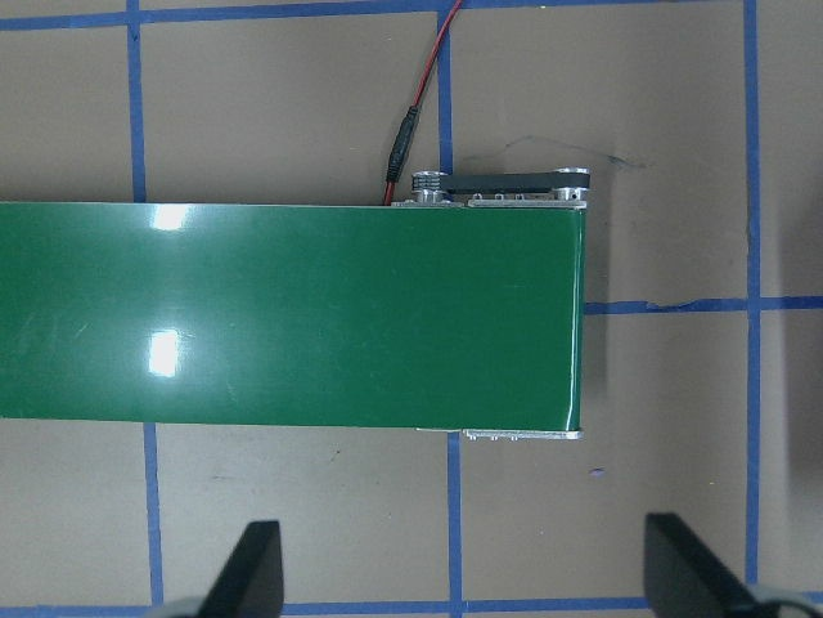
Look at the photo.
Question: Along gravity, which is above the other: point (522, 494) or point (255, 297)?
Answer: Point (255, 297)

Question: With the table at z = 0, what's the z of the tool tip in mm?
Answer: 316 millimetres

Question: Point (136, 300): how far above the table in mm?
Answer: 64 millimetres

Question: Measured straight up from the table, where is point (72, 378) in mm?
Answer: 64 millimetres

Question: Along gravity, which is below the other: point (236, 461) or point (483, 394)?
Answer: Point (236, 461)

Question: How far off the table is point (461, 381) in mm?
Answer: 68 millimetres

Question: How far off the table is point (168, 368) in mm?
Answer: 64 millimetres

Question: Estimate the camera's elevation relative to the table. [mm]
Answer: 473 millimetres

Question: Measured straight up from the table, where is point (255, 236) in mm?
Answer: 66 millimetres

